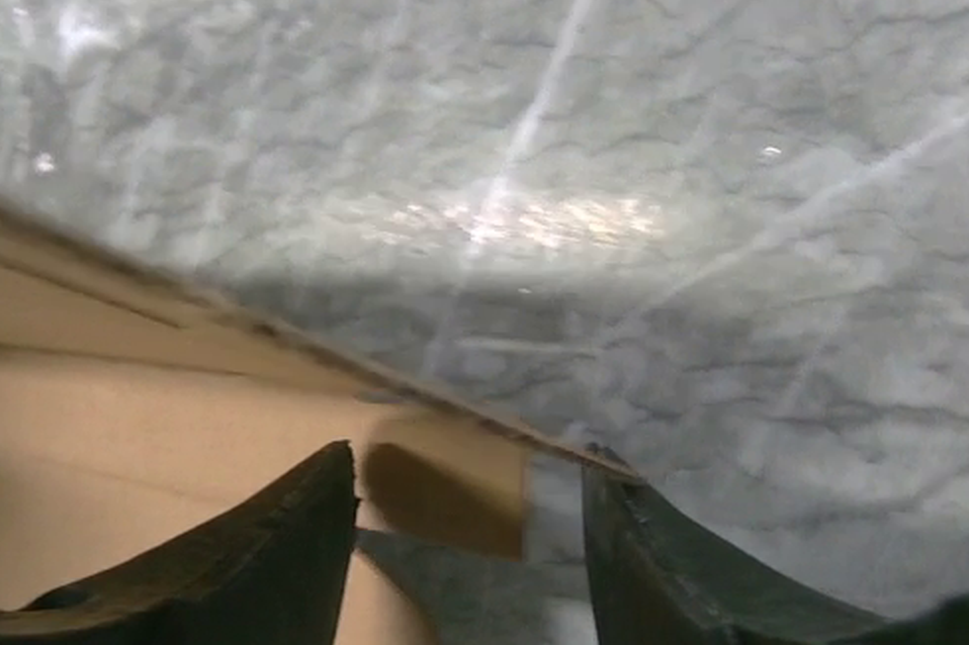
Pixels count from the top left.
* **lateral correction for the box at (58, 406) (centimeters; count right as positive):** -12
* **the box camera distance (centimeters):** 22
